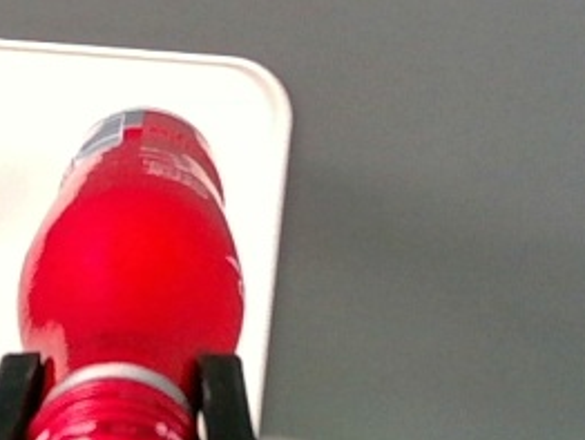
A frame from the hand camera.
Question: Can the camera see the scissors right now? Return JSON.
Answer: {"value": false}

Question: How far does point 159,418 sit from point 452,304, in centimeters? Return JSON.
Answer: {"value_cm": 42.2}

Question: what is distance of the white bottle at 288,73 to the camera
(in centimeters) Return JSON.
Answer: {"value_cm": null}

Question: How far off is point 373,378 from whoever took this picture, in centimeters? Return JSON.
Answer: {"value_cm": 54.0}

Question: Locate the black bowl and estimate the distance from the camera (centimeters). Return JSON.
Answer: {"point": null, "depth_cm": null}

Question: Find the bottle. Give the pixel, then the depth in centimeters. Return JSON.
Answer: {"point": [128, 280], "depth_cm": 15.9}

